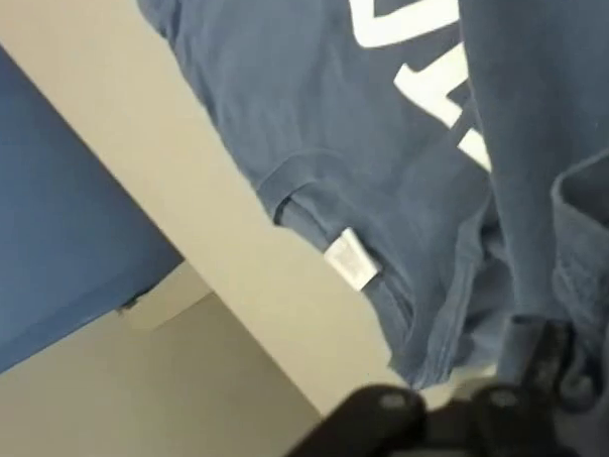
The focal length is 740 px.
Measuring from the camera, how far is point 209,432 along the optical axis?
6.091 feet

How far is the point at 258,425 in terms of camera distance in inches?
74.99

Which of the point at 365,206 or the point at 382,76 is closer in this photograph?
the point at 382,76

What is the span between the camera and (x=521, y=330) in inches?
6.29

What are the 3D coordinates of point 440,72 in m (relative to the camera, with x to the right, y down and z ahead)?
(0.068, -0.078, 0.369)

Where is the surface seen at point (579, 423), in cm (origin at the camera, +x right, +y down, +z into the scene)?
(4.4, 3.1, 11.3)

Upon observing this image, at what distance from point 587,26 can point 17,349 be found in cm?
80.8

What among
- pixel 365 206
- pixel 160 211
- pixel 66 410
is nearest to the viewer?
pixel 365 206

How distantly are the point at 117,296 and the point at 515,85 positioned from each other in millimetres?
745

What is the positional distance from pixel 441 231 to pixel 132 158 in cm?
32.6

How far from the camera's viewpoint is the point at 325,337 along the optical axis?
1.818 ft

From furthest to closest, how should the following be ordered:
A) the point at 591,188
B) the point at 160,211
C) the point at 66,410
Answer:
the point at 66,410
the point at 160,211
the point at 591,188

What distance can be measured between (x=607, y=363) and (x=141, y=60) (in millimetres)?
488

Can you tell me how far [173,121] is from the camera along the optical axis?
572 mm

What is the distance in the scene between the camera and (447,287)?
0.419 metres

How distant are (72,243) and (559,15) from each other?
0.785 metres

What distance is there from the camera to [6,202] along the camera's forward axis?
96.6cm

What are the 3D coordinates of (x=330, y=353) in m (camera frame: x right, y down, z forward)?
(0.020, 0.094, 0.558)

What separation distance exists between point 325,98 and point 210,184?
16.5 cm

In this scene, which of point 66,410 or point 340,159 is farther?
point 66,410

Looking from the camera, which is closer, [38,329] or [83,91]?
[83,91]

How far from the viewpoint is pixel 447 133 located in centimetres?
38.3

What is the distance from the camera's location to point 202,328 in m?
1.964
